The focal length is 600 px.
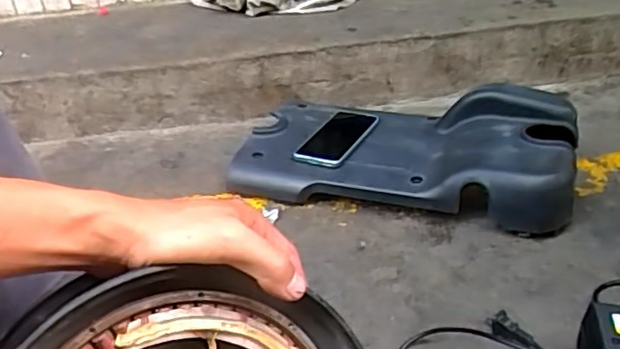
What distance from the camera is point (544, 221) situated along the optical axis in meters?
0.74

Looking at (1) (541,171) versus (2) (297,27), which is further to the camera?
(2) (297,27)

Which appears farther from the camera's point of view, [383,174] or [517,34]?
[517,34]

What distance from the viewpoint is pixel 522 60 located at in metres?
1.06

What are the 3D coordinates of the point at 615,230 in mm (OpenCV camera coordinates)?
(379, 70, 739)

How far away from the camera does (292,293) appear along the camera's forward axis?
1.236 feet

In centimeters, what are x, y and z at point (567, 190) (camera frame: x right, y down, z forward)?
(30.8, 2.0, 71.3)

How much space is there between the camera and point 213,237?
354 millimetres

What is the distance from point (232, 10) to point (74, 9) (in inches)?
15.06

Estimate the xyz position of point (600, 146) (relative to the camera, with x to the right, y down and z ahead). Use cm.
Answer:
(44.4, -4.3, 90.8)

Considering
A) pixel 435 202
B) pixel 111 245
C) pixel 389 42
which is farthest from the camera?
pixel 389 42

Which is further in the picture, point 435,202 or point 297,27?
point 297,27

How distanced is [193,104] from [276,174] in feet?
0.90

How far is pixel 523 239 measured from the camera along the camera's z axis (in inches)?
29.33

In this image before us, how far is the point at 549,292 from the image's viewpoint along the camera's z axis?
67.5 cm

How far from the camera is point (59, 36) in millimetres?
1159

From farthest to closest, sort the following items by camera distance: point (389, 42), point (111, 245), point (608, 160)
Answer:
point (389, 42) → point (608, 160) → point (111, 245)

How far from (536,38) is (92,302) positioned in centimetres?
92.2

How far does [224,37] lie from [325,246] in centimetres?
48.9

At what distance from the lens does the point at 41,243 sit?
1.076 ft

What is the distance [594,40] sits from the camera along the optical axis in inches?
41.08

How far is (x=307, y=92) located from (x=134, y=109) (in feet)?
1.01

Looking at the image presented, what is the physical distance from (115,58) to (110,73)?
43 millimetres
